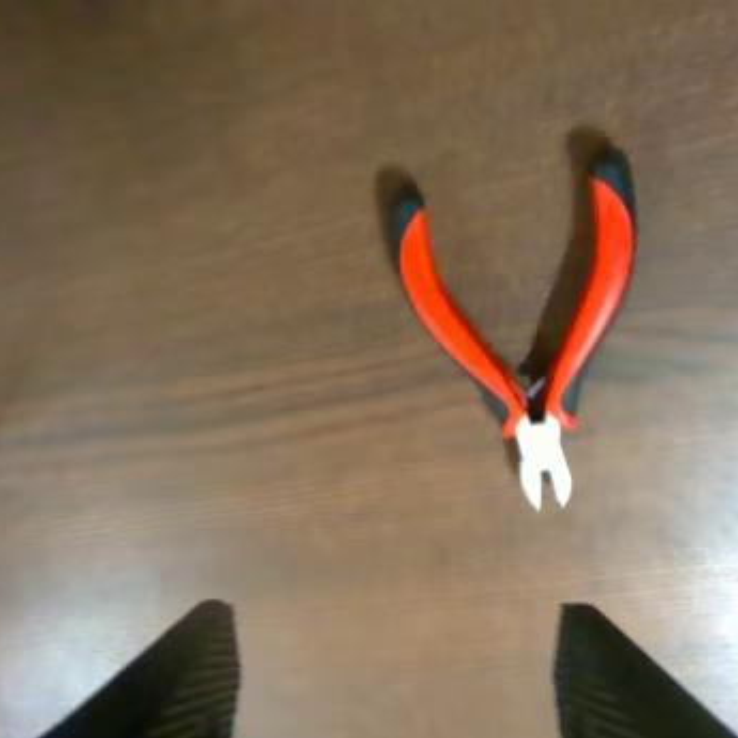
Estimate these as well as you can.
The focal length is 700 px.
How far should the hand move laterally to line up with the pliers? Give it in inches. Format: JSON Positive means left. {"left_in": -2}
How much further along its pointing direction must the tool tip go to reach the level of the pliers? Give it in inches. Format: JSON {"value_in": 5}
